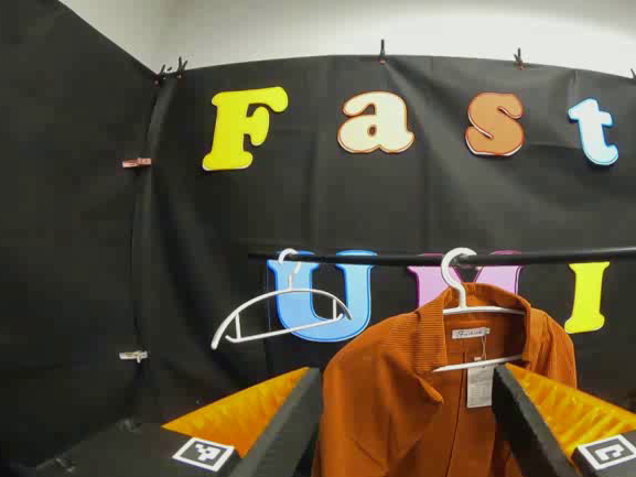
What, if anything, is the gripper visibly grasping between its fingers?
Nothing appears to be grasped.

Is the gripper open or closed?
It is open.

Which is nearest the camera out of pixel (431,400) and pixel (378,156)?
Pixel (431,400).

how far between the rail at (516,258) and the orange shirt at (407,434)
13.0 in.

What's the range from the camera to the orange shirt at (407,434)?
17.0 in.

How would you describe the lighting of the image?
The scene is brightly lit, with the coloured letters standing out clearly against the dark backdrop.

